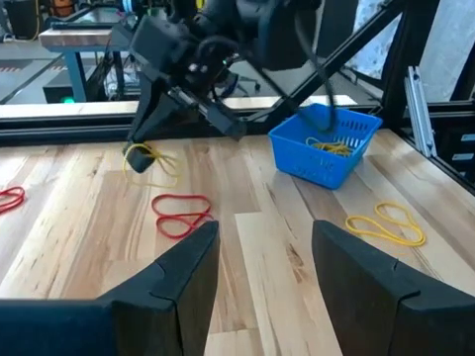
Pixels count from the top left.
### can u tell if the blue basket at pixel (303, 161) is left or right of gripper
right

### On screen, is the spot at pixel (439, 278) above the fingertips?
no

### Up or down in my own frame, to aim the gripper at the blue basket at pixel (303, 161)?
down

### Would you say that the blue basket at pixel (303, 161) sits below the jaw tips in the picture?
no

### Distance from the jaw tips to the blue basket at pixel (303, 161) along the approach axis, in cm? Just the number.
30.4

